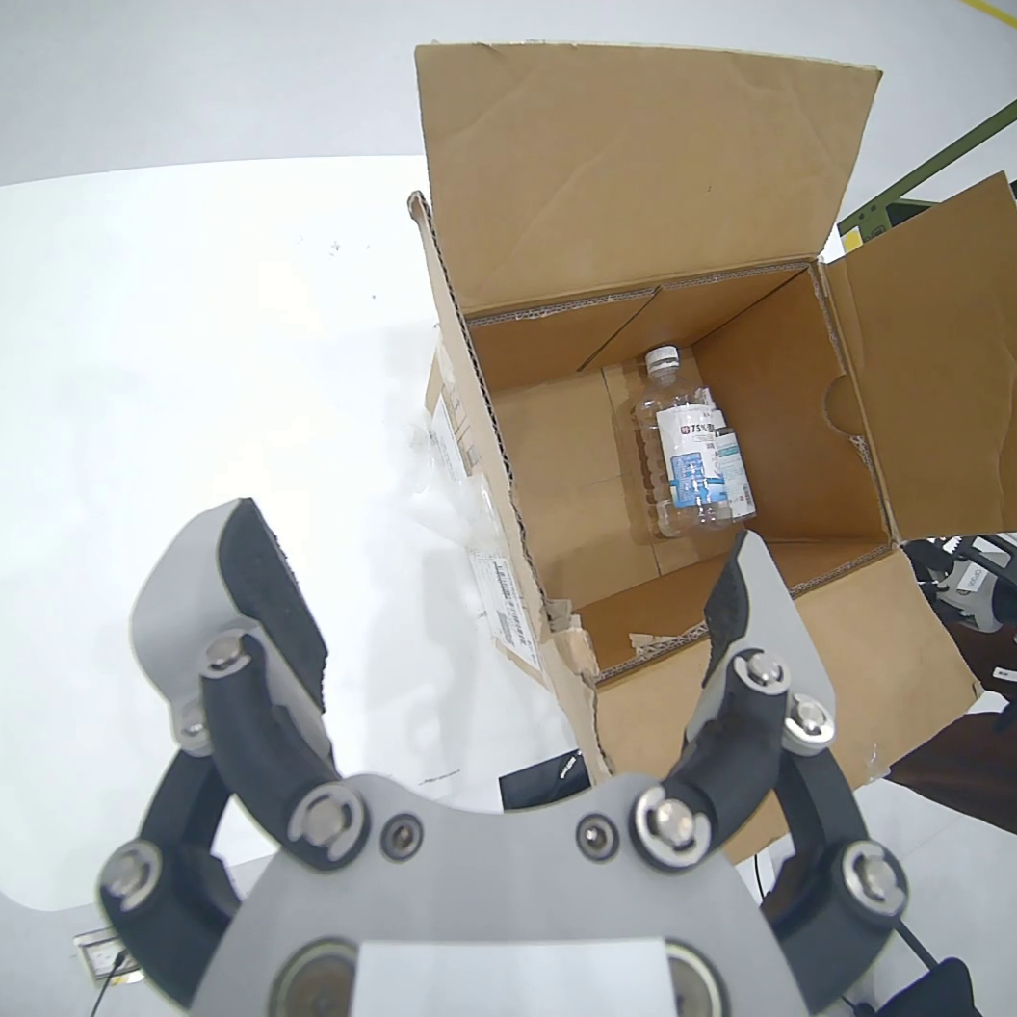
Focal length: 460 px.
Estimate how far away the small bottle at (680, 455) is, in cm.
44.2
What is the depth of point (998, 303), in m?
0.259
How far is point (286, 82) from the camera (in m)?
1.039
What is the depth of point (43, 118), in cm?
89.2
